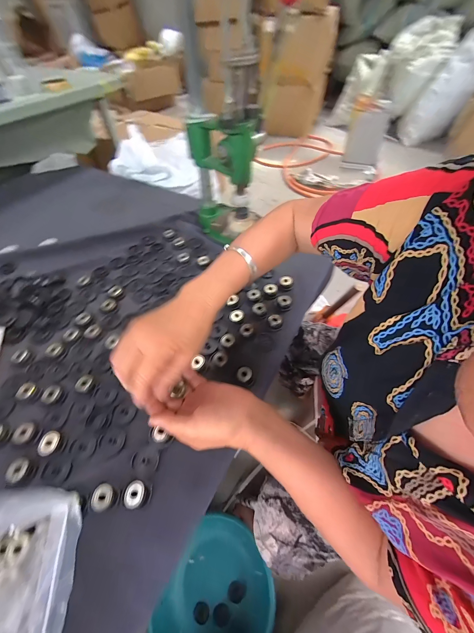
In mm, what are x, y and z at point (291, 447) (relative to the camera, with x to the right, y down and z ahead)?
(60, 143, 271)

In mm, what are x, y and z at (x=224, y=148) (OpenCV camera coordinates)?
(-22, -298, 441)

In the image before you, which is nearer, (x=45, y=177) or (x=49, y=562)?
(x=49, y=562)

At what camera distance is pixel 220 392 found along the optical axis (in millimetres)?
291

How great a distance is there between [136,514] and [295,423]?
60.0 centimetres

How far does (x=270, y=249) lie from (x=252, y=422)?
0.234 meters

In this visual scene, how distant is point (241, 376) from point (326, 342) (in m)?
0.233

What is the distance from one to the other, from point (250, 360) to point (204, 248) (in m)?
0.297

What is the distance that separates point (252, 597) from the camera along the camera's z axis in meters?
0.529

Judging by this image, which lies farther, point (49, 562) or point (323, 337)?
point (323, 337)

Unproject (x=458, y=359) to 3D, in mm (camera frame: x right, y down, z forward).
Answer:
(153, 30, 171)

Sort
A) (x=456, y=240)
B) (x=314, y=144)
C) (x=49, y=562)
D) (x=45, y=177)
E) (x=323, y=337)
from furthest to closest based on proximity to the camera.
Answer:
1. (x=314, y=144)
2. (x=45, y=177)
3. (x=323, y=337)
4. (x=49, y=562)
5. (x=456, y=240)

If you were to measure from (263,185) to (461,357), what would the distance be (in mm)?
1843

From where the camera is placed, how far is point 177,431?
26.1 cm

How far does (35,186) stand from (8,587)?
0.958 m

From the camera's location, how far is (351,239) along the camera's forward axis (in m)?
0.274

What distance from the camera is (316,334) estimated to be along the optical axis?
1.702 feet

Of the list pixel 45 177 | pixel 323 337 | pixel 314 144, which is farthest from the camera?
pixel 314 144

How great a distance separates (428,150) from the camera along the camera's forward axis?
2.065 m

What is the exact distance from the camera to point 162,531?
0.917 feet

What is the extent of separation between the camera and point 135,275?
0.514 meters

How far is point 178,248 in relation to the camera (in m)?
0.567

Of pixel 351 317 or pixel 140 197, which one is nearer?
pixel 351 317
